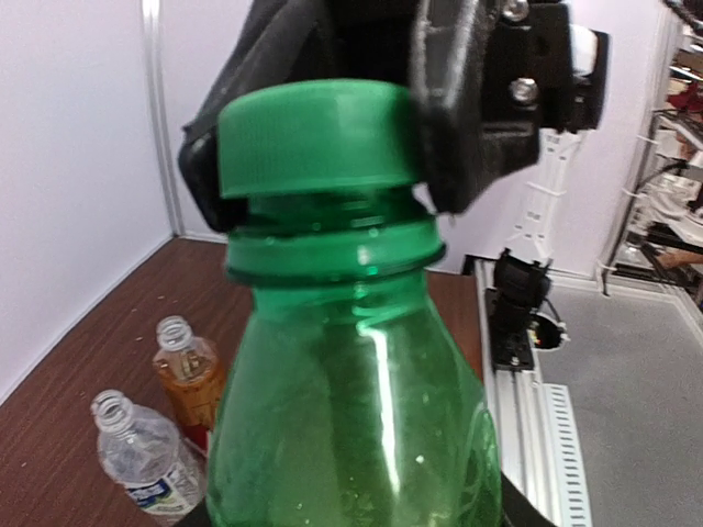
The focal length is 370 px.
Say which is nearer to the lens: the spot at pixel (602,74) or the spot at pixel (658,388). spot at pixel (602,74)
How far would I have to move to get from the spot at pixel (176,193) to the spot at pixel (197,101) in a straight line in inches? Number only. 9.3
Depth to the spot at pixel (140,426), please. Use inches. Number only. 8.9
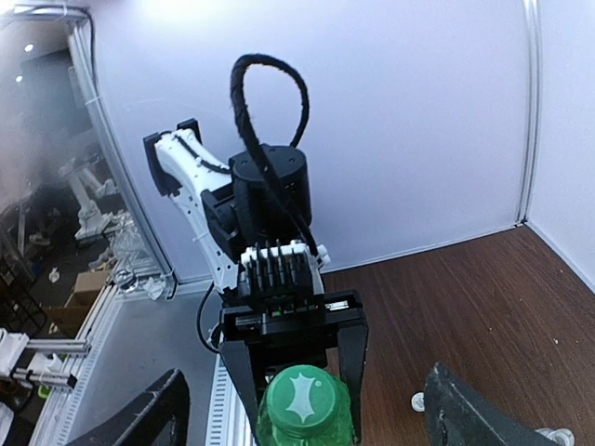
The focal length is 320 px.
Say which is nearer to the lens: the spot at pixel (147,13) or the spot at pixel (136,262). spot at pixel (147,13)
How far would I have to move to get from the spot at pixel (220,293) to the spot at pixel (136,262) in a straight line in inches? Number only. 19.1
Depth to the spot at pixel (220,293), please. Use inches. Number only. 21.6
